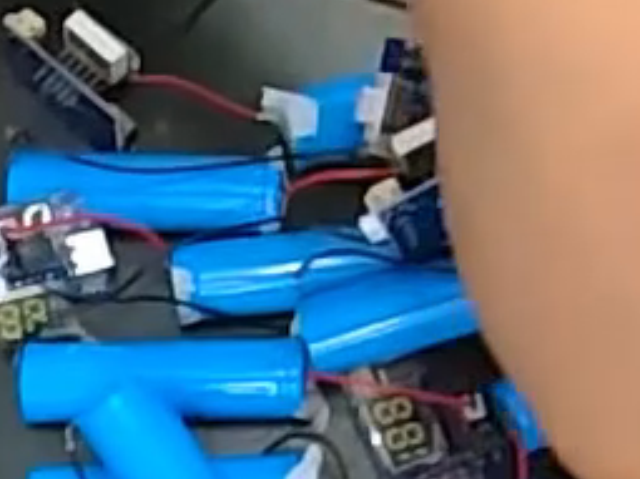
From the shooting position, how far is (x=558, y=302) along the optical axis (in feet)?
0.540

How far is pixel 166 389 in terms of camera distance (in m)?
0.252

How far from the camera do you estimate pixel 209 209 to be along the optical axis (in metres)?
0.263

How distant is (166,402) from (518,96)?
0.110 meters

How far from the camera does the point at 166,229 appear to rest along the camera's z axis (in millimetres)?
262

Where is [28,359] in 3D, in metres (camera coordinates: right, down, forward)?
(-0.051, 0.021, 0.253)

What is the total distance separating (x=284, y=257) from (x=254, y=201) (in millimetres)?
12

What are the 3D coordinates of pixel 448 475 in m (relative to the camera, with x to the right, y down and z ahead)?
(0.022, 0.041, 0.255)

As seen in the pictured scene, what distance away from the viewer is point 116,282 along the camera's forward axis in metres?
0.264

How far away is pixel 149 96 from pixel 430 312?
7.1 cm

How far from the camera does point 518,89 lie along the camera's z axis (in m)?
0.162

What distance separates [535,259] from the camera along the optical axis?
0.164 m

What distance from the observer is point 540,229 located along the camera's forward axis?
0.536 feet

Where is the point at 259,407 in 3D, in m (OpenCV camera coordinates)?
(-0.011, 0.029, 0.254)

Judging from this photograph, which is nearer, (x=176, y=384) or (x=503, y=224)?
(x=503, y=224)

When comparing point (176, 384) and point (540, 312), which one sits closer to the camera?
point (540, 312)

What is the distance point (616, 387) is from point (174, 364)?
0.106m

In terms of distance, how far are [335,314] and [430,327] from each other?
0.017 metres

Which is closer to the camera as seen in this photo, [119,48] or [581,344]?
[581,344]

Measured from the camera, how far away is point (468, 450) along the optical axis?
0.255 m
